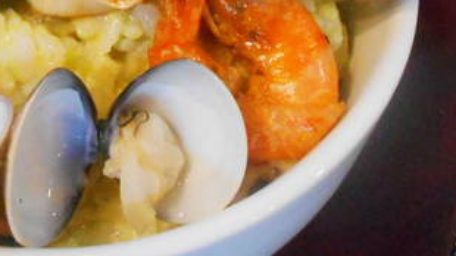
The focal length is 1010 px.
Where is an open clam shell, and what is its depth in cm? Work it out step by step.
Position in the image: (78, 141)
Opposite edges: (8, 168), (243, 124)
Size in pixels = √((243 − 8)² + (168 − 124)²) = 239 px
Real size ≈ 5.2 cm
Distance from the camera = focal length × real size ÷ size in pixels = 1010 × 5.2 ÷ 239 = 22.0 cm
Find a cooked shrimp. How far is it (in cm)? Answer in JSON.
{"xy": [249, 38], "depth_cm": 24.9}
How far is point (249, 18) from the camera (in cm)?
24.8
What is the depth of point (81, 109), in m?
0.222
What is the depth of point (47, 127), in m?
0.215
